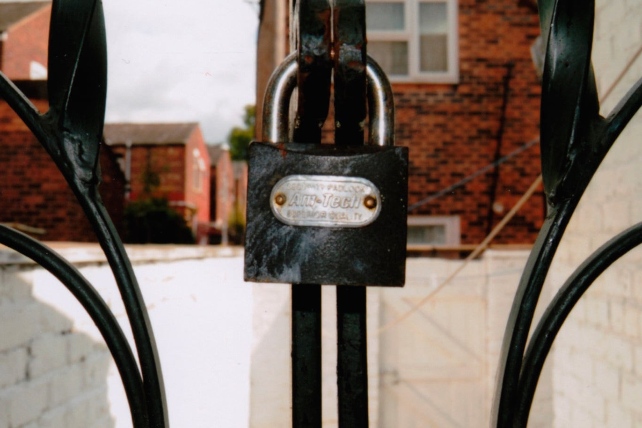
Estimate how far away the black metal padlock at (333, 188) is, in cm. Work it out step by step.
Edges: (294, 54), (294, 283)
Actual size ≈ 15.1 cm
Size in pixels = 283 − 54 = 229 px
Focal length ≈ 610 px
Depth = focal length × actual size / size in pixels = 610 × 15.1 / 229 = 40.2 cm
